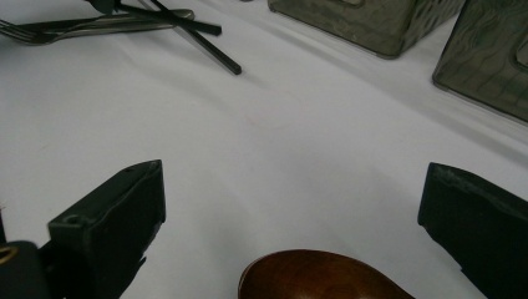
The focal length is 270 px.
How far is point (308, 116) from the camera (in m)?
0.18
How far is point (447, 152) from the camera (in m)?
0.15
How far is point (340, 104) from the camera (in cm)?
18.4
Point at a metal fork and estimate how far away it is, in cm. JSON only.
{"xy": [45, 37], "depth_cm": 29.3}
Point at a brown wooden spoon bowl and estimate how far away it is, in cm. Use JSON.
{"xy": [324, 278], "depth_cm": 10.7}
